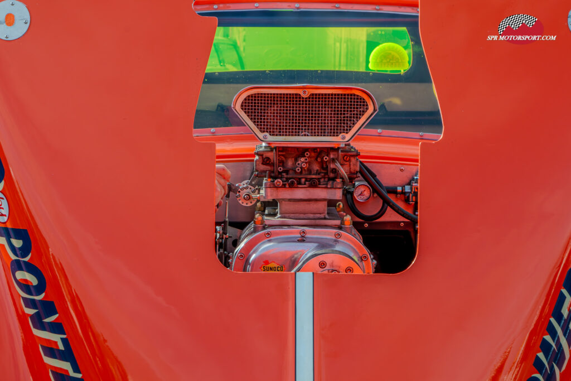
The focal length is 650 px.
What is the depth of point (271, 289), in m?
1.060
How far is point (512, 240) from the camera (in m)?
1.052
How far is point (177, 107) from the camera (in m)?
1.058
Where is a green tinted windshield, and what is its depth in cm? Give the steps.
Pixel: (310, 48)
Endpoints: (213, 48), (411, 50)
Apparent size = sqrt((411 - 213)^2 + (50 - 48)^2) = 198 px
Real size: about 53.7 cm
Depth = focal length * real size / apparent size = 650 * 53.7 / 198 = 176.3 cm
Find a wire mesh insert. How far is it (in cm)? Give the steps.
Pixel: (304, 113)
Endpoints: (242, 111), (365, 113)
Apparent size = sqrt((365 - 242)^2 + (113 - 111)^2) = 123 px
Real size: about 24.1 cm
Depth = focal length * real size / apparent size = 650 * 24.1 / 123 = 127.4 cm
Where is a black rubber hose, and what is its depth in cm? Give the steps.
Pixel: (383, 193)
Endpoints: (359, 162), (412, 221)
Apparent size = sqrt((412 - 359)^2 + (221 - 162)^2) = 79 px
Real size: about 19.7 cm
Depth = focal length * real size / apparent size = 650 * 19.7 / 79 = 162.1 cm
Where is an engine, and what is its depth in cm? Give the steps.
Pixel: (301, 180)
Endpoints: (292, 270), (308, 86)
Apparent size = sqrt((308 - 292)^2 + (270 - 86)^2) = 185 px
Real size: about 38.0 cm
Depth = focal length * real size / apparent size = 650 * 38.0 / 185 = 133.5 cm
